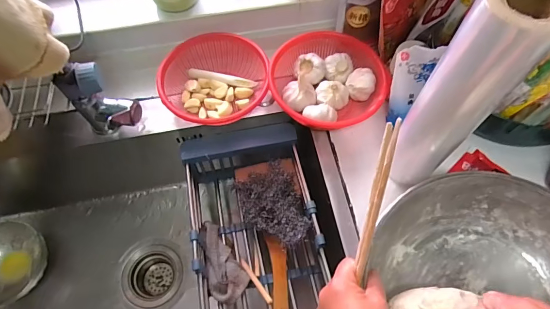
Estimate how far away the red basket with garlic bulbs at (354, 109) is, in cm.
55.9
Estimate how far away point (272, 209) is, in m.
0.544
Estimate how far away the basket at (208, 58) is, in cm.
56.7
